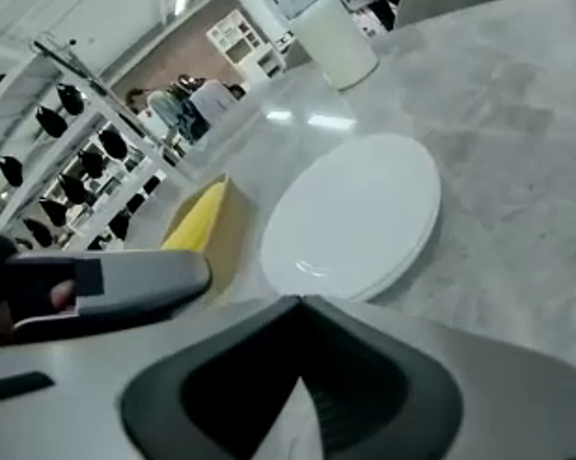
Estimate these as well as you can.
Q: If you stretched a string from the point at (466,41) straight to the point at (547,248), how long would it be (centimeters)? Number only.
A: 27.0
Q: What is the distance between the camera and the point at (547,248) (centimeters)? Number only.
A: 11.1
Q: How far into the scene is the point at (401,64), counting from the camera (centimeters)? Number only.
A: 31.0
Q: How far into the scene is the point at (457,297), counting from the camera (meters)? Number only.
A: 0.135
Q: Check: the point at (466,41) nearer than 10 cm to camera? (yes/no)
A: no
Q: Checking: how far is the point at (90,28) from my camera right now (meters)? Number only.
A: 2.763
